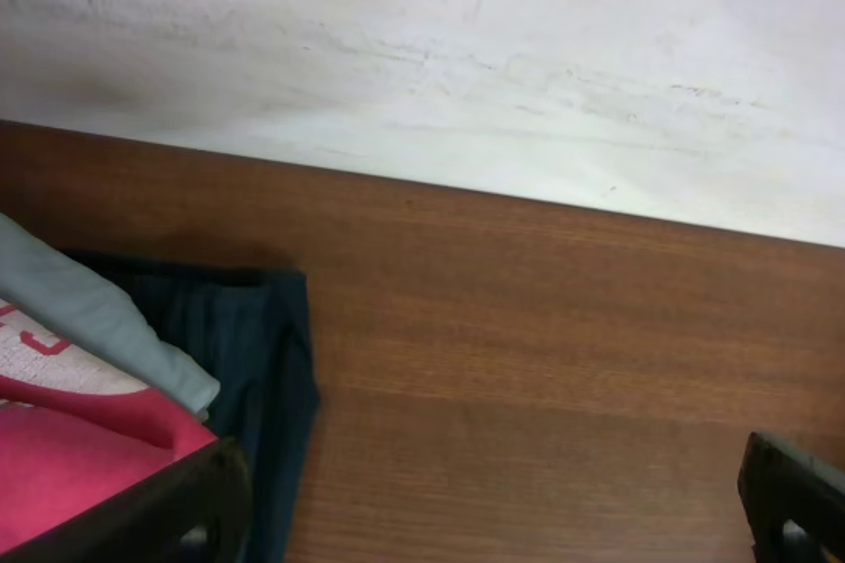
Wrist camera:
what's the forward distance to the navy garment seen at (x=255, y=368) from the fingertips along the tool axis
17.1 centimetres
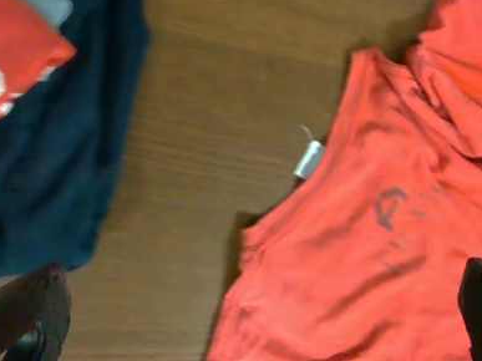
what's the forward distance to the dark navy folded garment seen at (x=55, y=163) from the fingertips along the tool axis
14.6 centimetres
